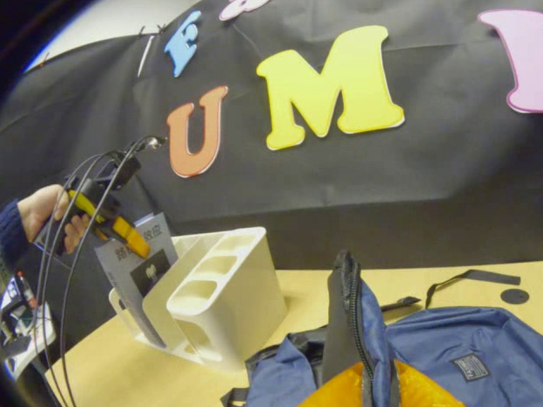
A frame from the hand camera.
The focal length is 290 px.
Query: Ranking the surface at <293, 150> and the surface at <199, 248> by distance from the camera, which comes out farther?
Result: I think the surface at <293, 150>.
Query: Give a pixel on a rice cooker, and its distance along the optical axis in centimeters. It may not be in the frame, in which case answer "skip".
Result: skip
Query: Where in the image do you see a black strap, and how far from the camera (in centimeters)? It may not be in the frame, in which case answer "skip".
Result: <472, 276>, 46.4 centimeters
